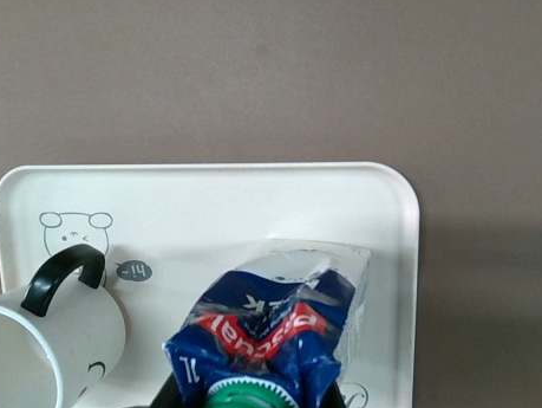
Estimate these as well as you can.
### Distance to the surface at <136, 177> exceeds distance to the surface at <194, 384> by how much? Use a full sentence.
With the surface at <194, 384> set to zero depth, the surface at <136, 177> sits at 0.201 metres.

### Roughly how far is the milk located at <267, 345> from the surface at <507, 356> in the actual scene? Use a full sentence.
The surface at <507, 356> lies at a distance from the milk located at <267, 345> of about 0.239 metres.

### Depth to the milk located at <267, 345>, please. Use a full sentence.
The milk located at <267, 345> has a depth from the camera of 0.132 metres.

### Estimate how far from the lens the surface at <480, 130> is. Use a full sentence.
The photo places the surface at <480, 130> at a depth of 0.286 metres.

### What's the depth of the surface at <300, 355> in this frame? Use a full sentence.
In this image, the depth of the surface at <300, 355> is roughly 0.126 metres.

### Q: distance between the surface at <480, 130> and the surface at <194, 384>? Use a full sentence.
The actual distance between the surface at <480, 130> and the surface at <194, 384> is close to 0.240 metres.

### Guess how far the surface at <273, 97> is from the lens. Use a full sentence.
The distance between the camera and the surface at <273, 97> comes out to 0.308 metres.

